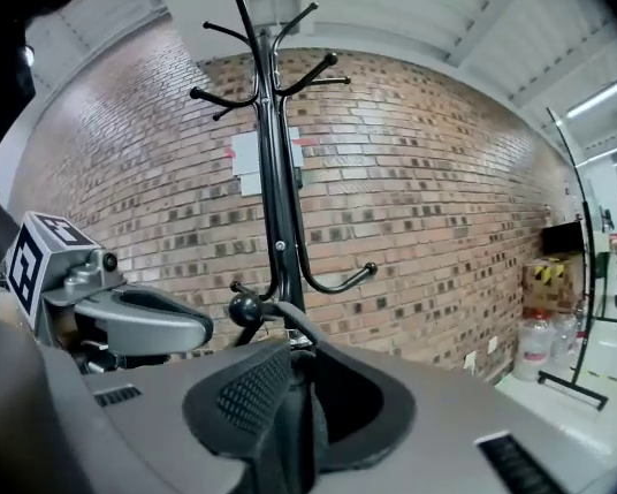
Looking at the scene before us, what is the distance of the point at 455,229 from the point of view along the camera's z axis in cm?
70.2

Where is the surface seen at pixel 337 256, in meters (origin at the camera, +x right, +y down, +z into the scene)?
(0.110, 0.034, 0.646)

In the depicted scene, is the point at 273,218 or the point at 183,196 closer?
the point at 273,218

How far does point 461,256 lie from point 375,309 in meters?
0.528

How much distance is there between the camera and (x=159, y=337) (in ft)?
0.292

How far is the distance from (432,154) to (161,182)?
1.311 m

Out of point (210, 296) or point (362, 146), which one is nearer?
point (210, 296)

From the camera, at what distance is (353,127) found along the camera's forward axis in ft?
2.342

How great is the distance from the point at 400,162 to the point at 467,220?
47.4 centimetres

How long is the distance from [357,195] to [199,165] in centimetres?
67.9

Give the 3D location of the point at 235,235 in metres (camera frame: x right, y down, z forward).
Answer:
(-0.274, -0.045, 0.627)

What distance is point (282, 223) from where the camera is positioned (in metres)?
0.222

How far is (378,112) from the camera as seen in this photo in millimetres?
737

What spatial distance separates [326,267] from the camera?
0.639 metres

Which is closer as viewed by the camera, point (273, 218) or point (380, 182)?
point (273, 218)

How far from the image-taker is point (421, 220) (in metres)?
0.690

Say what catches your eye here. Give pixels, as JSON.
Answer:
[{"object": "dark strap", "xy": [286, 447]}, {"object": "ball-tipped hook", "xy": [245, 306]}]

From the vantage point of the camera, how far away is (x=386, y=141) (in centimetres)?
71.9
